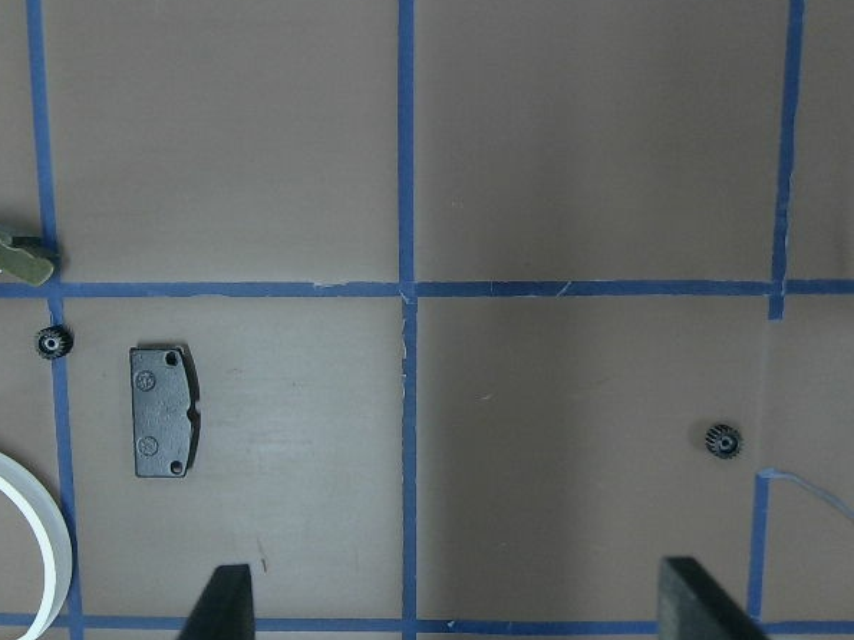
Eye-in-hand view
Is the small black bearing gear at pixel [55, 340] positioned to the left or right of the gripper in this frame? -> left
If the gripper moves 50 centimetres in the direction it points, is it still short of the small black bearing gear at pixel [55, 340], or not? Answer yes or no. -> No.
